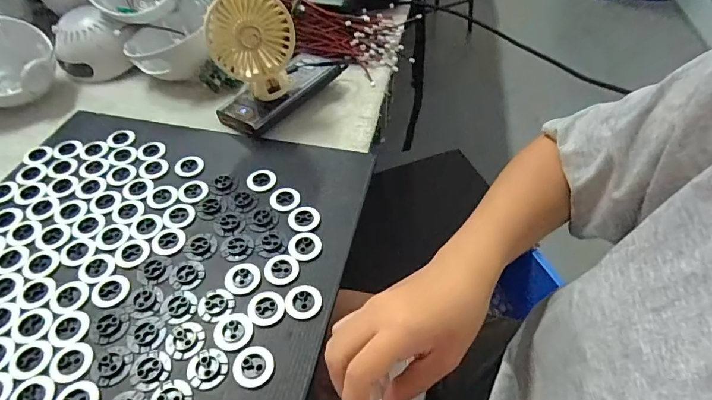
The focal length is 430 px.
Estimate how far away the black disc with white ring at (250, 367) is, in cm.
30.3
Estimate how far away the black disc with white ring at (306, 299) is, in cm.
33.6
